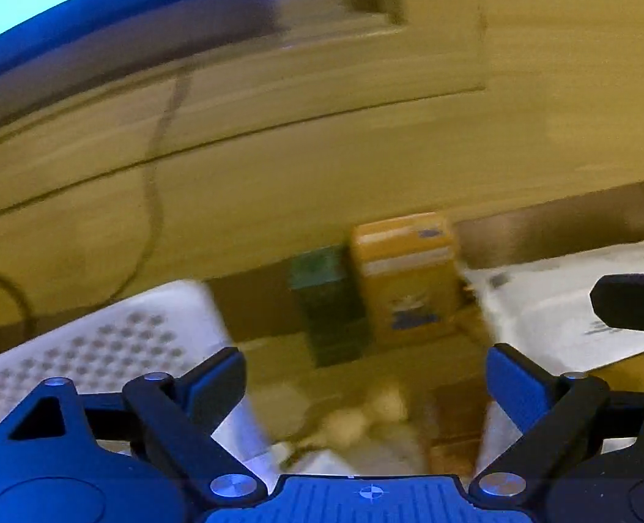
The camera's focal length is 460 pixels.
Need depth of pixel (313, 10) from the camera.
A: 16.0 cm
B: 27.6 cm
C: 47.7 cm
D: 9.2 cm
B

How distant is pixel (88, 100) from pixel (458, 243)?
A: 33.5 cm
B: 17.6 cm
A

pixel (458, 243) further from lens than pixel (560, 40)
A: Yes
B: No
A

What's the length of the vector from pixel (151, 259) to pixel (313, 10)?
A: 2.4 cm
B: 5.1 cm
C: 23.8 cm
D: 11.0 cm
C

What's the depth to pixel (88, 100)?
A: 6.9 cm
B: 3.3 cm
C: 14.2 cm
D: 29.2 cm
D

